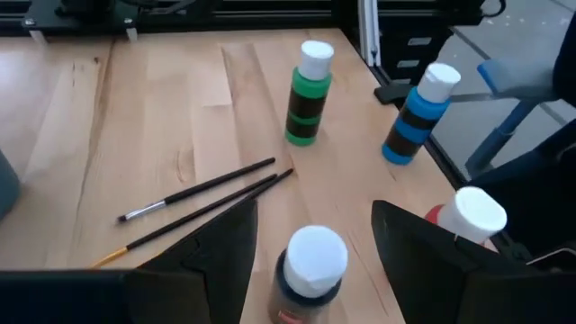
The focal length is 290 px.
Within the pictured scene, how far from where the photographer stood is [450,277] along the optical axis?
0.06 metres

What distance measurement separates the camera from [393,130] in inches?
11.17

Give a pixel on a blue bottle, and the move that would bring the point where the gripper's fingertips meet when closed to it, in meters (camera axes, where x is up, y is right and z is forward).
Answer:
(416, 114), offset (0.062, 0.099, 0.143)

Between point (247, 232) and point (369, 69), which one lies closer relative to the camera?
point (247, 232)

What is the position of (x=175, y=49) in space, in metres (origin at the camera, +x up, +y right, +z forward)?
(0.152, -0.153, 0.384)

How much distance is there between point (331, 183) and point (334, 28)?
311 mm

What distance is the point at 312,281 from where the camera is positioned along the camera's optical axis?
4.87 inches

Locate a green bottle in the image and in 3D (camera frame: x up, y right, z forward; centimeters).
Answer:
[307,94], at (6.0, 1.5, 25.2)

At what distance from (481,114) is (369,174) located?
58.08 inches

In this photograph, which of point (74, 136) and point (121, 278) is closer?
point (121, 278)

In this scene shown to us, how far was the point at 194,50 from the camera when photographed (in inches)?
15.27

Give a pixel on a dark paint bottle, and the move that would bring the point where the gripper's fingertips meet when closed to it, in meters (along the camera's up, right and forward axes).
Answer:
(309, 275), offset (-0.028, -0.002, 0.014)

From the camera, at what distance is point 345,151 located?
0.30 m

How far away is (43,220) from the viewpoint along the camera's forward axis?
222 millimetres

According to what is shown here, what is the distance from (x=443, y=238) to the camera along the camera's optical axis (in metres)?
0.07

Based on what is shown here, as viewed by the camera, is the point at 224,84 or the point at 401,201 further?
the point at 224,84

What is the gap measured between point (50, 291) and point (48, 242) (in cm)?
23.6

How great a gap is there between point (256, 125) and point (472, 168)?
0.78 meters

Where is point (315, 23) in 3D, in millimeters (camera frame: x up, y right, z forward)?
(223, 40, 460)

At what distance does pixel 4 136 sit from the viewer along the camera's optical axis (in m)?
0.27

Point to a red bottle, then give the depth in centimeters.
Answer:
[468, 220], 15.0 centimeters
